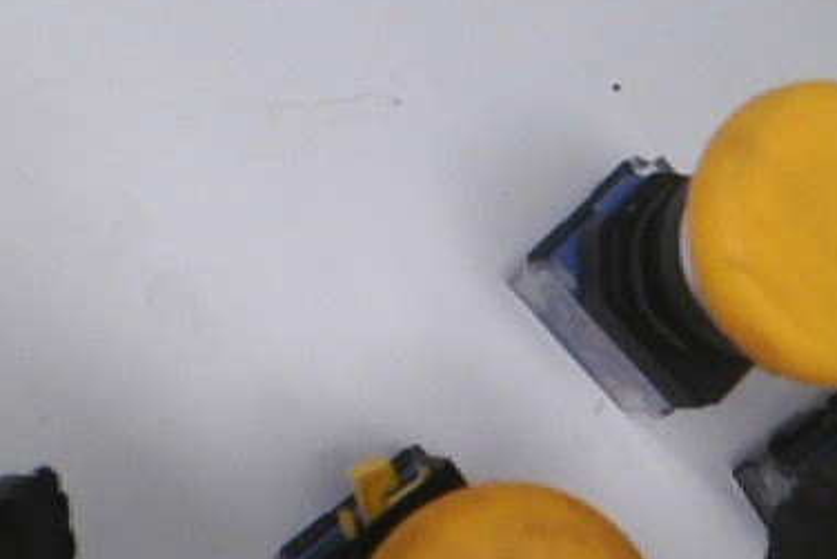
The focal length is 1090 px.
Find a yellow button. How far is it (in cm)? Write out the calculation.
Pixel: (829, 206)
Edge pixels: (830, 83), (830, 386)
Size in the image = 386 - 83 = 303 px
Actual size ≈ 3.8 cm
Depth = focal length × actual size / size in the image = 1090 × 3.8 / 303 = 13.7 cm
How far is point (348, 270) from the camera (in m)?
0.197
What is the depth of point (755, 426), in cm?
21.0
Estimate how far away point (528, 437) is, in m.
0.200
